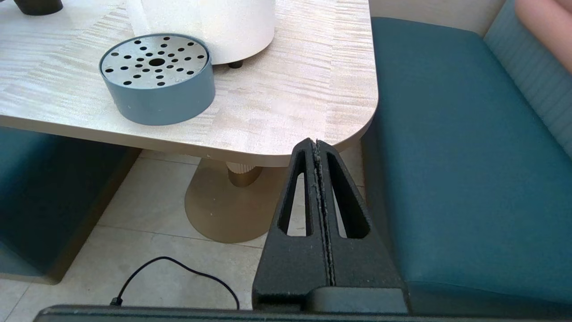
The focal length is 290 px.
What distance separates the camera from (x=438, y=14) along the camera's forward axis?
127.0cm

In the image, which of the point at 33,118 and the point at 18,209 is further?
the point at 18,209

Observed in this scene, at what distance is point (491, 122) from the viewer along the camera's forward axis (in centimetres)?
82.0

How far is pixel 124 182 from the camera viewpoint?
3.747 ft

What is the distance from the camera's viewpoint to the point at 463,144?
2.492ft

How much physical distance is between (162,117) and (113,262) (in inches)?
33.30

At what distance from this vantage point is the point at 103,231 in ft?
3.31

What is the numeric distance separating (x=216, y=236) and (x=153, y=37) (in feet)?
2.52

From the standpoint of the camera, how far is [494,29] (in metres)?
1.17

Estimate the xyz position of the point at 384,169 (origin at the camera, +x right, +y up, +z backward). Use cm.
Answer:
(25.6, -2.1, -75.7)

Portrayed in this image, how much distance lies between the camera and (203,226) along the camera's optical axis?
102.8 centimetres

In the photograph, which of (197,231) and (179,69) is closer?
(179,69)

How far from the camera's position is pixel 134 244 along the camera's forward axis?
3.214ft

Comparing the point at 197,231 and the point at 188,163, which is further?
the point at 188,163

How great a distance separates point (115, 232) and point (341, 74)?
982mm

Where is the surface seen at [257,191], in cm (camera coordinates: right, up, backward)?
(-11.6, -11.6, -112.9)

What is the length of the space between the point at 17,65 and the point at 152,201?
2.569ft
